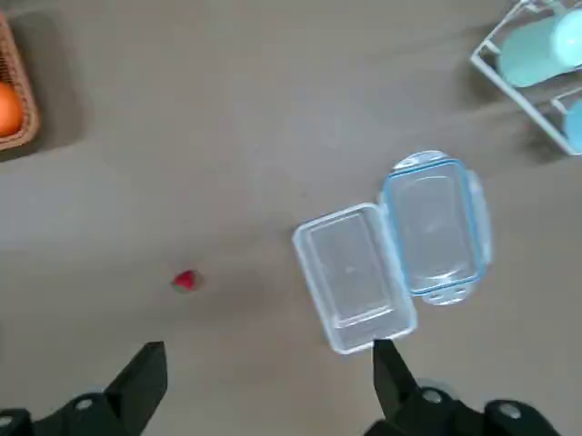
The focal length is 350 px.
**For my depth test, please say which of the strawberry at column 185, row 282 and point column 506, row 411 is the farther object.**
It would be the strawberry at column 185, row 282.

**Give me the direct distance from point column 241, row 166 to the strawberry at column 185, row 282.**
About 0.202 m.

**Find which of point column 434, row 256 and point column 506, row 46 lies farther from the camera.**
Point column 434, row 256 is the farther one.

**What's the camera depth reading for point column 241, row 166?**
Depth: 0.549 m.

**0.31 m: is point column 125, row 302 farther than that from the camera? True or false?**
true

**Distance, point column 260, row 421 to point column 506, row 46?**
I'd say 0.672 m.

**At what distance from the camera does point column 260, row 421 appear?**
The depth is 0.594 m.

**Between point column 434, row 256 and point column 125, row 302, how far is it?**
Best guess: 0.504 m.

